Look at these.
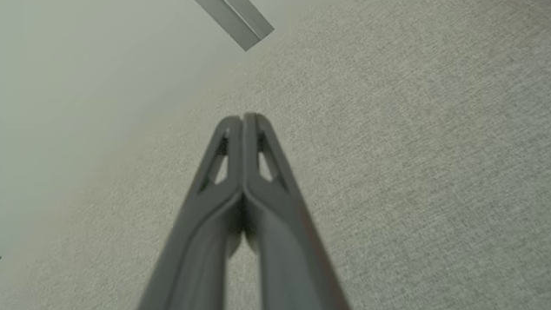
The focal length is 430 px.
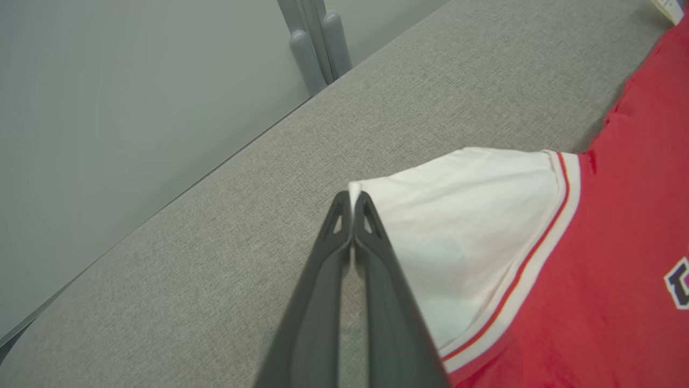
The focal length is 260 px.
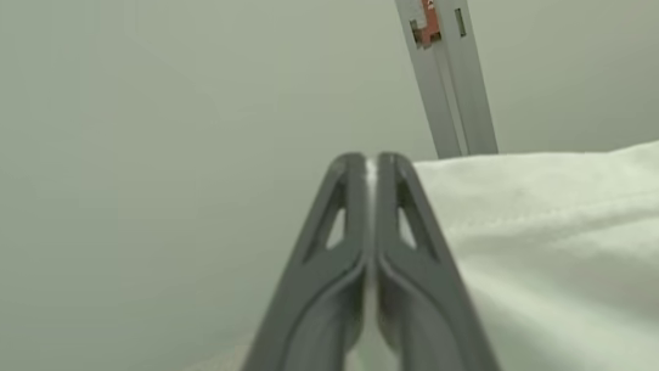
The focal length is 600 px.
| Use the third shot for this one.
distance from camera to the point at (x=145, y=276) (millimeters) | 730 |
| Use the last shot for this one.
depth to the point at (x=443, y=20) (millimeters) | 682 |
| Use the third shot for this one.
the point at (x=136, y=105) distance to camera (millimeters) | 659 |
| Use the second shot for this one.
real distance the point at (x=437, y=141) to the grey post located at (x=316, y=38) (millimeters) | 382 |
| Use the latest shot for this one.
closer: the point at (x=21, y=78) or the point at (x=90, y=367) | point at (x=21, y=78) |
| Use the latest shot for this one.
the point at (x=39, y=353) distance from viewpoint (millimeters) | 739 |
